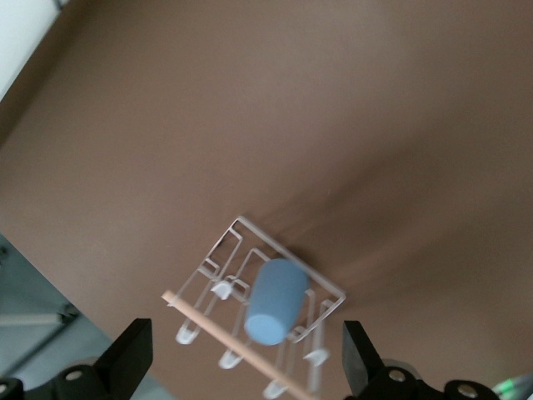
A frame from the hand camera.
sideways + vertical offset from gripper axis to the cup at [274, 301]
0.017 m right and 0.090 m down.

